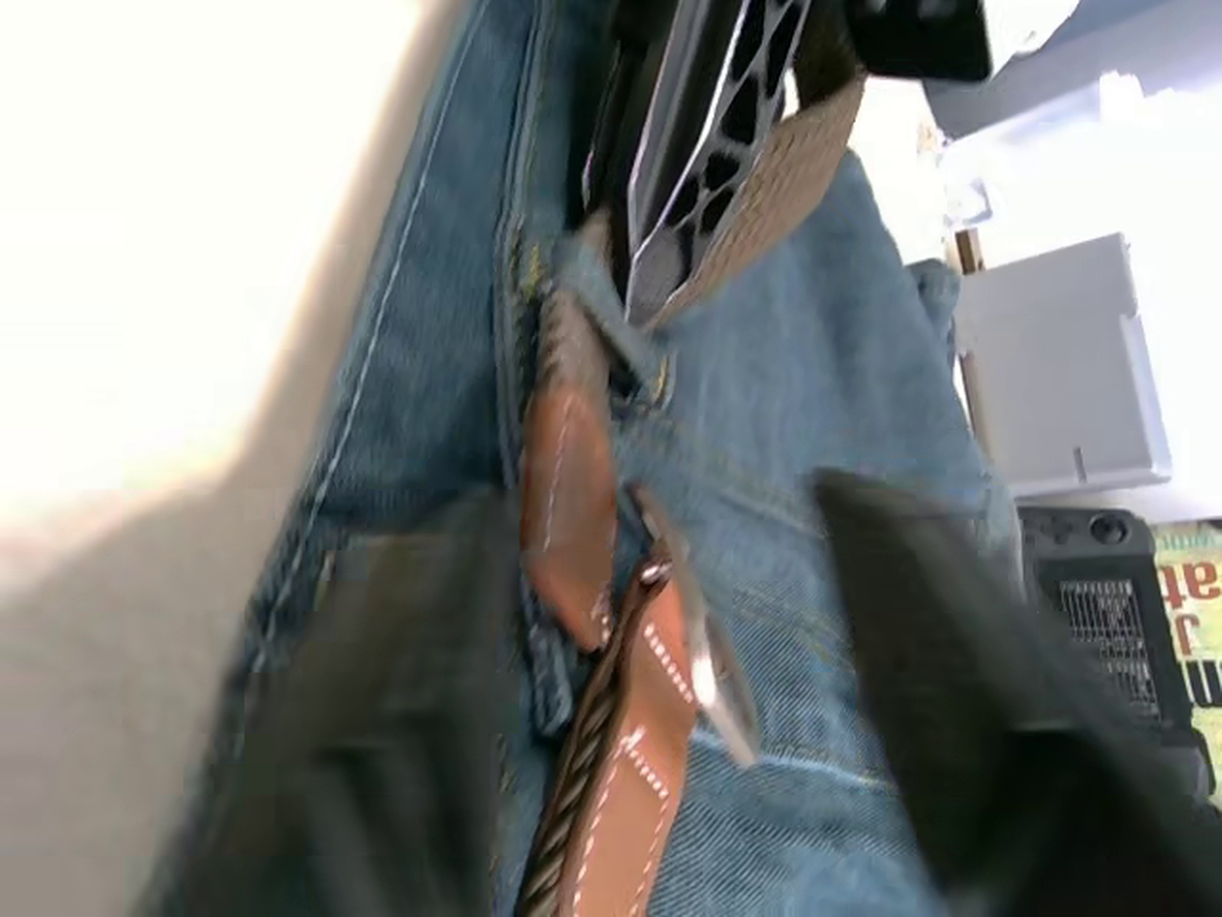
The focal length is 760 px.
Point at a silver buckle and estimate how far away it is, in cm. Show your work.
Pixel: (718, 679)
Edge pixels: (637, 484), (752, 763)
Size in pixels = sqrt((752 - 637)^2 + (763 - 484)^2) = 302 px
Actual size: about 5.3 cm
Depth = focal length * actual size / size in pixels = 760 * 5.3 / 302 = 13.3 cm
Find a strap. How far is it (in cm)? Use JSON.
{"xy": [604, 830], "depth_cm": 10.3}
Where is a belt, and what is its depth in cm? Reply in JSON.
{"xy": [663, 669], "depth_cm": 11.7}
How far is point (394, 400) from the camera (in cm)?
10.9
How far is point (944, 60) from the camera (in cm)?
17.1
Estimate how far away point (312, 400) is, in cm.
10.4
